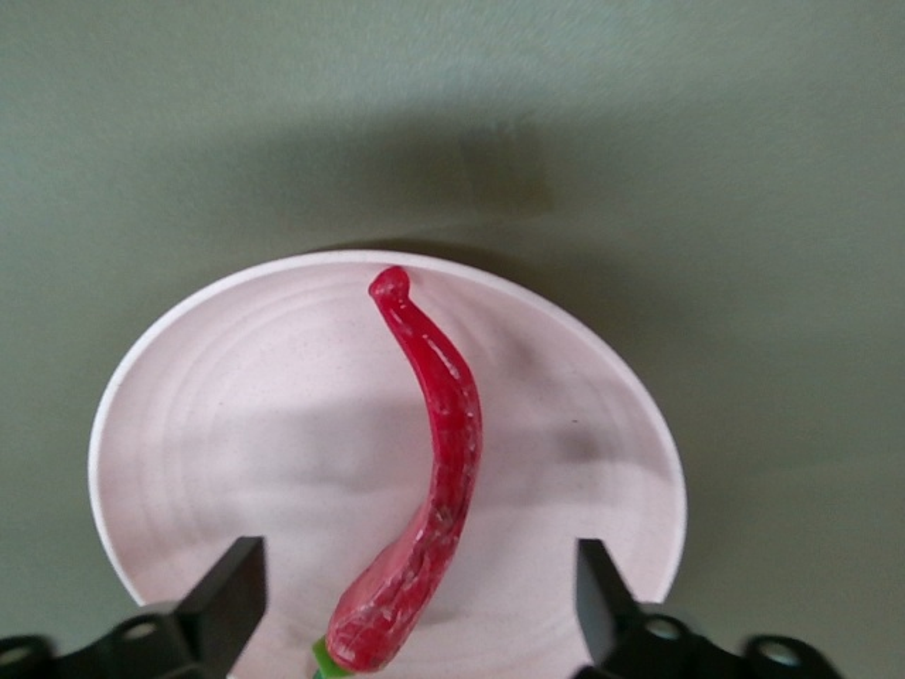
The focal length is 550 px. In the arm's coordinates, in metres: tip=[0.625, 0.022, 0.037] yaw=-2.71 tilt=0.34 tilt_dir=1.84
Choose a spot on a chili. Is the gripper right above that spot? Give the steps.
Chili: at (451, 484)
Spot straight below the gripper: (426, 522)
Error right in the image ≈ 0.008 m
Error up in the image ≈ 0.014 m
Image right, in the arm's axes = (cos(yaw), sin(yaw)) = (cos(-2.71), sin(-2.71)) = (-0.908, -0.418)
Image up, in the arm's axes = (-sin(yaw), cos(yaw)) = (0.418, -0.908)
Move = error right × image right + error up × image up = 0.008 × (-0.908, -0.418) + 0.014 × (0.418, -0.908) = (-0.001, -0.016) m
New position = tip + move = (0.625, 0.022) + (-0.001, -0.016) = (0.624, 0.006) m
Length of the move = √((-0.001)² + (-0.016)²) = 0.016 m
Lined up (within 0.02 m)? 0.016 < 0.02, so yes
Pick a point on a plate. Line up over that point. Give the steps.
Plate: at (214, 426)
Spot straight below the gripper: (426, 522)
Error right in the image ≈ -0.076 m
Error up in the image ≈ 0.021 m
Image right, in the arm's axes = (cos(yaw), sin(yaw)) = (cos(-2.71), sin(-2.71)) = (-0.908, -0.418)
Image up, in the arm's axes = (-sin(yaw), cos(yaw)) = (0.418, -0.908)
Move = error right × image right + error up × image up = -0.076 × (-0.908, -0.418) + 0.021 × (0.418, -0.908) = (0.078, 0.013) m
New position = tip + move = (0.625, 0.022) + (0.078, 0.013) = (0.703, 0.035) m
Length of the move = √(0.078² + 0.013²) = 0.079 m
Lined up to begin with (within 0.02 m)? 0.079 ≥ 0.02, so no
